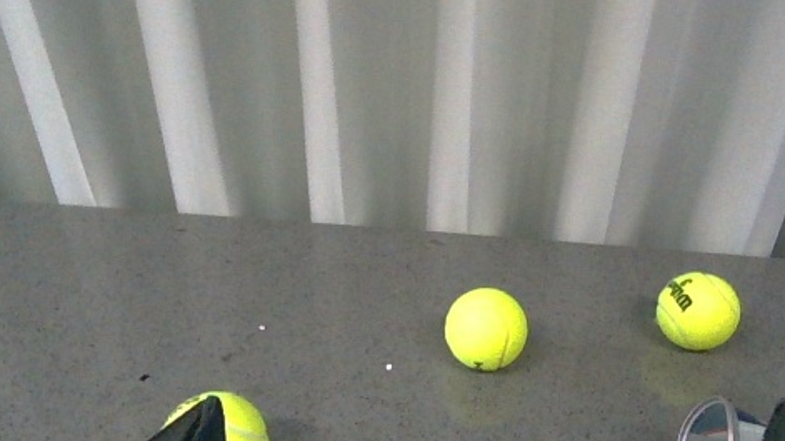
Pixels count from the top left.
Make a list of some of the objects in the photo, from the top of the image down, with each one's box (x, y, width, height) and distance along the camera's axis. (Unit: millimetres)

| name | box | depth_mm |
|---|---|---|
| yellow tennis ball | [657, 271, 85, 80] | 560 |
| yellow tennis ball | [445, 288, 83, 83] | 521 |

